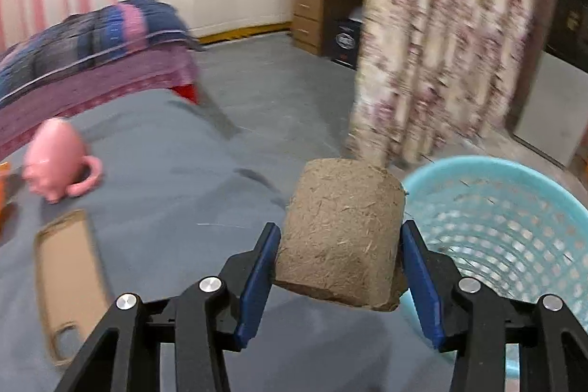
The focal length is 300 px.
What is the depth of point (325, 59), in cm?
204.3
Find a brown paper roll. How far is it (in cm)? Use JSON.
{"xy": [339, 241], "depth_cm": 9.7}
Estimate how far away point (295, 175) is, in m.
1.032
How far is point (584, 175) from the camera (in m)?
1.153
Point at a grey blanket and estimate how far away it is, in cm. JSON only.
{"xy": [334, 387], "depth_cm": 13.5}
